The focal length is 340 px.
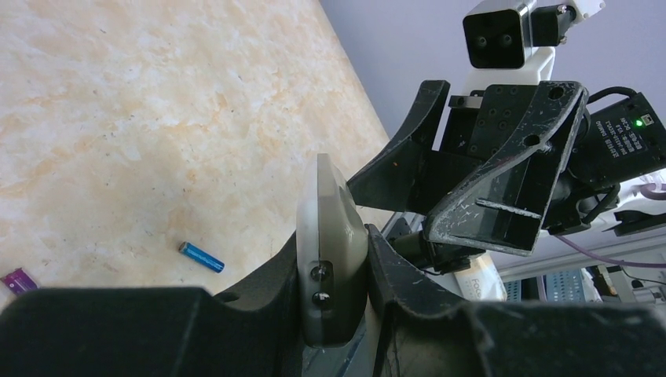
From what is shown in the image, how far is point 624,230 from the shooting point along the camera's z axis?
474mm

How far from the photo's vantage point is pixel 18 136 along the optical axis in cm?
22.9

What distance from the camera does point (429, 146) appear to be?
248 millimetres

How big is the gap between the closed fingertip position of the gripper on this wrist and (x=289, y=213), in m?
0.277

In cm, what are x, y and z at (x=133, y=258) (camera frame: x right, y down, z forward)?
(-15.9, 5.4, 26.0)

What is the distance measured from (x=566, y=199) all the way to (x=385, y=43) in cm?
56.4

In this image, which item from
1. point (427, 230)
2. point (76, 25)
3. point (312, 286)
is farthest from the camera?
point (76, 25)

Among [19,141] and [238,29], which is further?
[238,29]

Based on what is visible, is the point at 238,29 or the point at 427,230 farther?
the point at 238,29

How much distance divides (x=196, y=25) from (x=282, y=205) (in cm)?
23.9

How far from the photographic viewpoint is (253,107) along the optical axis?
1.430ft

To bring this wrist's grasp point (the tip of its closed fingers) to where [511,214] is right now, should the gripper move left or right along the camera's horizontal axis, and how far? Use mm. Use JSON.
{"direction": "right", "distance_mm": 101}

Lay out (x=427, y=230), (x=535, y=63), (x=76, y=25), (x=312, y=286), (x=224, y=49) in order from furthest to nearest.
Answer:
(x=224, y=49)
(x=76, y=25)
(x=535, y=63)
(x=427, y=230)
(x=312, y=286)

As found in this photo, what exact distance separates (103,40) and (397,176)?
29.0 centimetres

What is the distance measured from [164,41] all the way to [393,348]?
39.5 centimetres

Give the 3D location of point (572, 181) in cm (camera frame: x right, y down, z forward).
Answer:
(19.4, -0.6, 28.0)

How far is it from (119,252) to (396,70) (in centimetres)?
65.9

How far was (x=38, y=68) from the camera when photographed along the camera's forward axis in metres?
0.253

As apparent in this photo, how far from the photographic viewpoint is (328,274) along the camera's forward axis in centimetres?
9.7

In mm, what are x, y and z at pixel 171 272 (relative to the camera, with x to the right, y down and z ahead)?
(-139, 69, 280)

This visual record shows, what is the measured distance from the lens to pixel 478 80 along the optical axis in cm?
24.9

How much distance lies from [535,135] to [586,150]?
0.102 meters

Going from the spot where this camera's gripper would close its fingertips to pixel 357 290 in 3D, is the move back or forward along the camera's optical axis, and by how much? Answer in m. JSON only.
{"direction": "back", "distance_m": 0.047}

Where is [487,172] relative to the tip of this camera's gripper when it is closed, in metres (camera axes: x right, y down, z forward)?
(0.077, -0.028, 0.026)

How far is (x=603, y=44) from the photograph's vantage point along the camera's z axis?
1.958ft

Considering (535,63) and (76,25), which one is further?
(76,25)

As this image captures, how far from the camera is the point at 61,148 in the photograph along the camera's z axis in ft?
0.811
